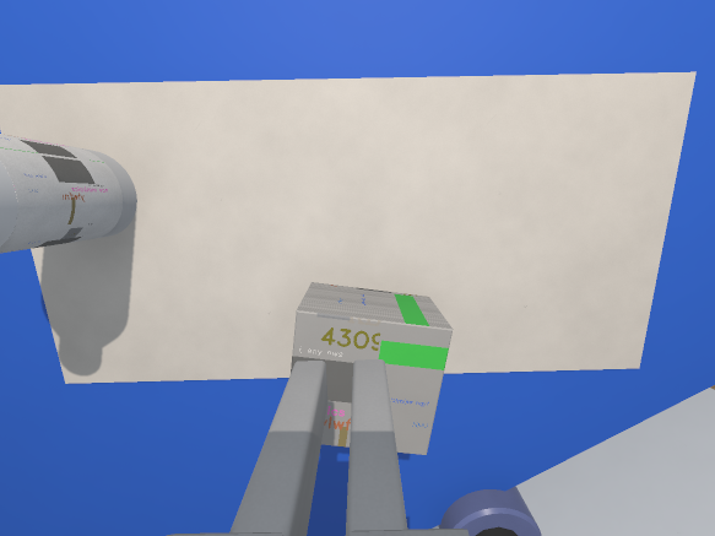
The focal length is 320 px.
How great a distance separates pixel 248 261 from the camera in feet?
0.826

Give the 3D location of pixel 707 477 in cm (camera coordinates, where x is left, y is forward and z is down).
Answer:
(-51.1, 45.8, 30.7)

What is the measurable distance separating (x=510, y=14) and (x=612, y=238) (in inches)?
7.04

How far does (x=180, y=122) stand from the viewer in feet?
0.756

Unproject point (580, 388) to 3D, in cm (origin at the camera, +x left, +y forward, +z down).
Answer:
(-19.6, 27.7, 10.6)

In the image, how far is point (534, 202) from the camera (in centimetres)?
24.2

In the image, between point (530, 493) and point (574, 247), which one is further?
point (530, 493)

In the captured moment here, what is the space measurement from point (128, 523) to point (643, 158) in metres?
0.544

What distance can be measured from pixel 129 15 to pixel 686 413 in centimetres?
89.2

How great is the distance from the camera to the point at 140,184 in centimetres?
23.9

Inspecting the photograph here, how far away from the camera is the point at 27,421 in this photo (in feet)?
0.930

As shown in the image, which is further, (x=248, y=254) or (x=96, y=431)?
(x=96, y=431)

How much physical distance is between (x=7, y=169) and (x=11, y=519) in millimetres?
361

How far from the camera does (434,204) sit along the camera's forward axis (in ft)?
0.795

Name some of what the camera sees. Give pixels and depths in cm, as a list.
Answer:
- bottle [42,194]: 16.9 cm
- box [375,334]: 19.3 cm

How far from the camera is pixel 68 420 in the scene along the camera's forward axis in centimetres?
28.3

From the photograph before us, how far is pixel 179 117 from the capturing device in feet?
0.754
